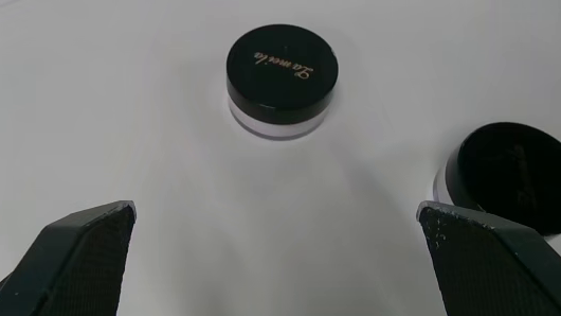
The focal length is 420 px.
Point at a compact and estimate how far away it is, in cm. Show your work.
Position in the image: (283, 67)
Edges: (282, 24), (282, 138)
Size in pixels = 138 - 24 = 114 px
Physical size ≈ 5.6 cm
Depth = focal length * physical size / size in pixels = 420 * 5.6 / 114 = 20.6 cm
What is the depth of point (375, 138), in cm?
20.6
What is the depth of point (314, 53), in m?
0.200
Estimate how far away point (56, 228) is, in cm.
7.5
